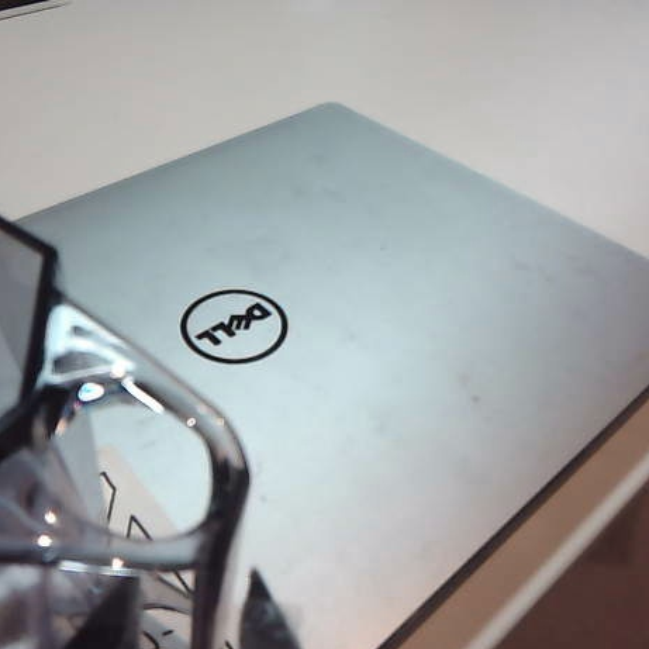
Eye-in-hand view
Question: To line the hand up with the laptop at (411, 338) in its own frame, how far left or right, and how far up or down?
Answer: 6.5 centimetres to the right, then 3.5 centimetres down

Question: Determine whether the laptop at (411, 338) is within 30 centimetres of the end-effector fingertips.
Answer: yes

